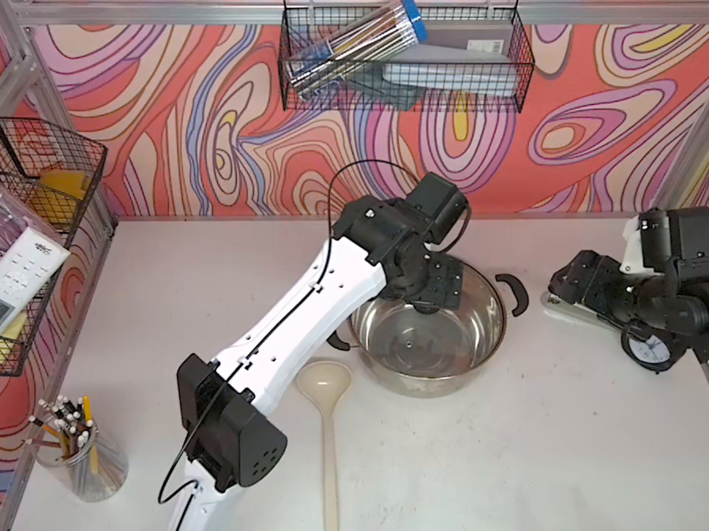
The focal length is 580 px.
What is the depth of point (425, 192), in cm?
63.9
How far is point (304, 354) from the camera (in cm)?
54.2
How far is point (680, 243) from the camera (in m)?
0.56
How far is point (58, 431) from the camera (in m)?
0.75
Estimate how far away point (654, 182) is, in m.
1.21
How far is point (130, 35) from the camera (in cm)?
95.4
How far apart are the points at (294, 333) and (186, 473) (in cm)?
19.5
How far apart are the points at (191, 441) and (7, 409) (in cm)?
50.5
